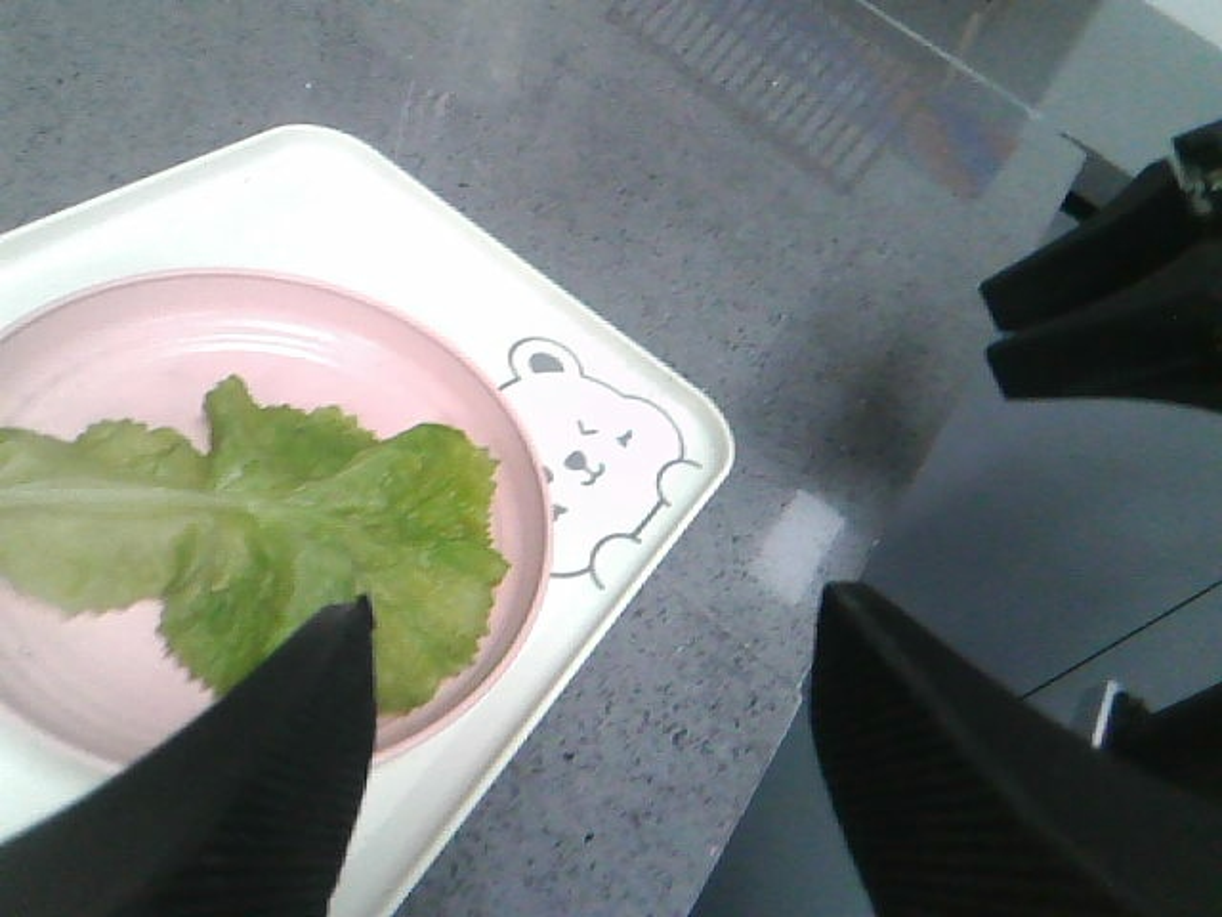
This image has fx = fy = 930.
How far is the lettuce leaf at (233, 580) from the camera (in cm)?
31.4
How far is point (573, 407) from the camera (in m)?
0.406
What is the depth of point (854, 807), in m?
0.106
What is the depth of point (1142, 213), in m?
0.319
